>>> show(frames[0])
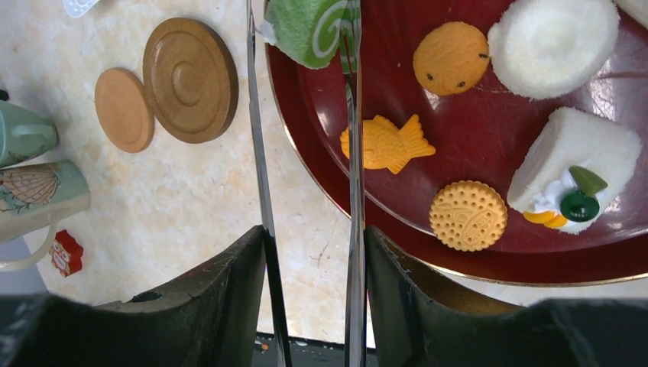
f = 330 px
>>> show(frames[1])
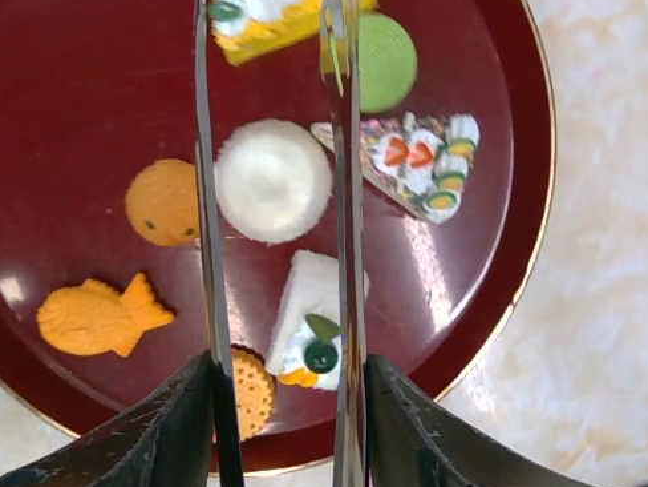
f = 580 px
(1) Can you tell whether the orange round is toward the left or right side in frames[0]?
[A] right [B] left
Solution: [A]
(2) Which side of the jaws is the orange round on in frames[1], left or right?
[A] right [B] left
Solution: [B]
